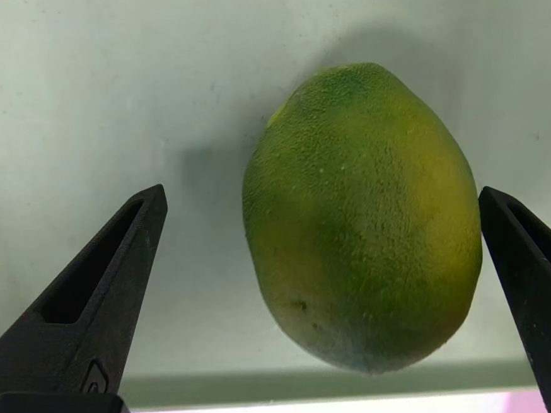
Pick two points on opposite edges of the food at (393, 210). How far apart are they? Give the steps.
Actual size ≈ 5.4 cm
Edge pixels: (249, 249), (476, 189)
Size in pixels = sqrt((476 - 249)^2 + (249 - 189)^2) = 235 px
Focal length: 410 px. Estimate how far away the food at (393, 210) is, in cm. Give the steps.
Depth = focal length * actual size / size in pixels = 410 * 5.4 / 235 = 9.4 cm
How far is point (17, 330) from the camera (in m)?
0.070
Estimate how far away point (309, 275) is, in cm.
9.1
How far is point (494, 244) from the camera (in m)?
0.108
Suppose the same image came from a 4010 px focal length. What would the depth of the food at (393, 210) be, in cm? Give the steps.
Depth = focal length * actual size / size in pixels = 4010 * 5.4 / 235 = 92.1 cm
